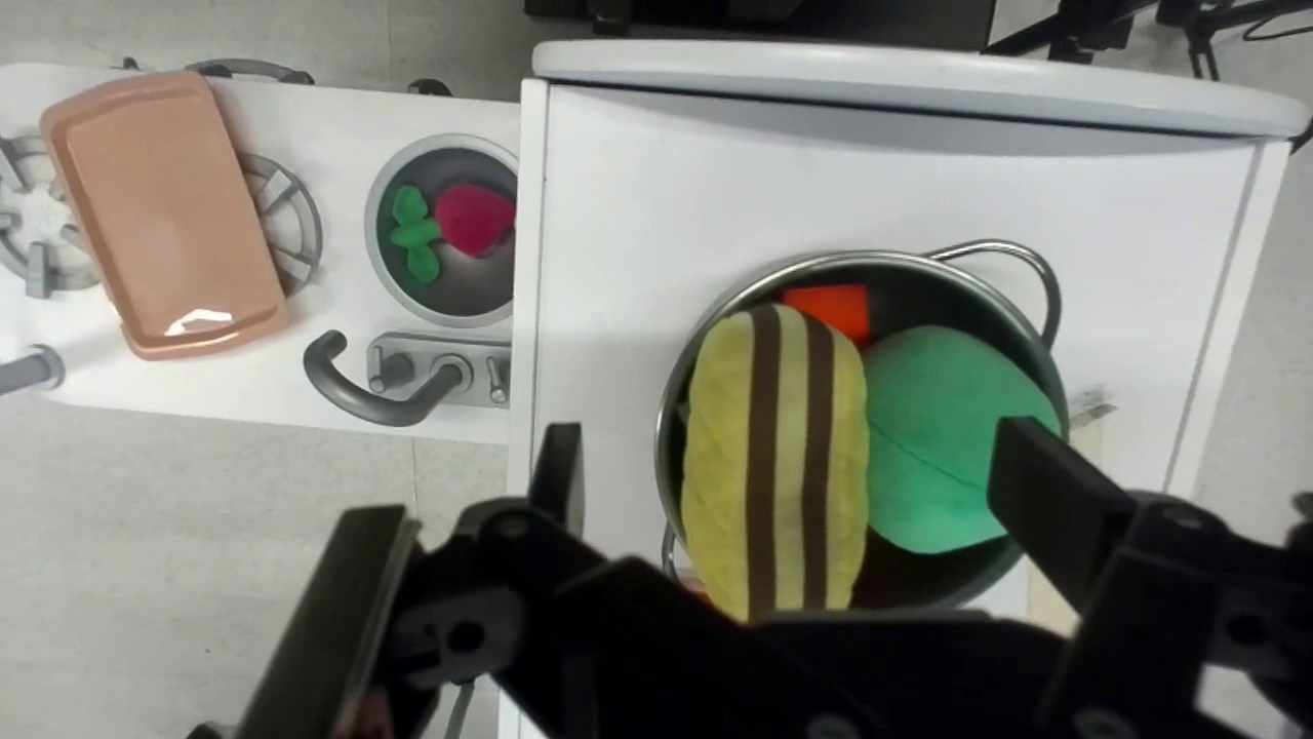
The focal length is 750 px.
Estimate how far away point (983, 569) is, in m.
0.234
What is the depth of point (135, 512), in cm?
127.2
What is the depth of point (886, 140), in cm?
25.6
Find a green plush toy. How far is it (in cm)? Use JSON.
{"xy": [946, 440], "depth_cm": 19.9}
